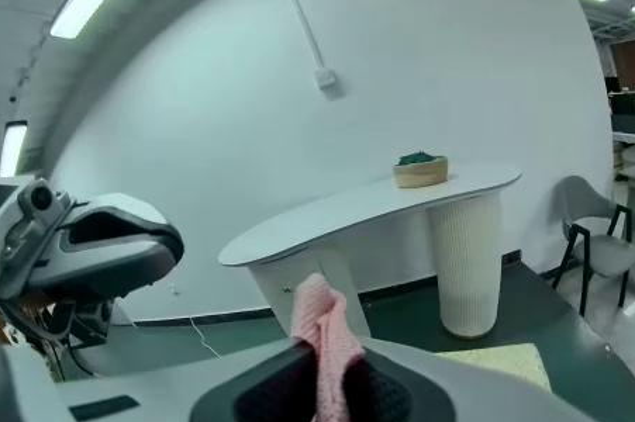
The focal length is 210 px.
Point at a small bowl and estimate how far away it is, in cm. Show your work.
Position in the image: (421, 169)
Endpoints: (394, 170), (447, 170)
Span in the image = 447 − 394 = 53 px
Real span ≈ 19.3 cm
Depth = focal length × real span ÷ span in the image = 210 × 19.3 ÷ 53 = 76.5 cm
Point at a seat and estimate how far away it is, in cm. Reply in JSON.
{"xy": [501, 362], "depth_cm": 36.8}
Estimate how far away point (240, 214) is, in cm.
128.3
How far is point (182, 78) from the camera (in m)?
1.007
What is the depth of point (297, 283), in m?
0.740
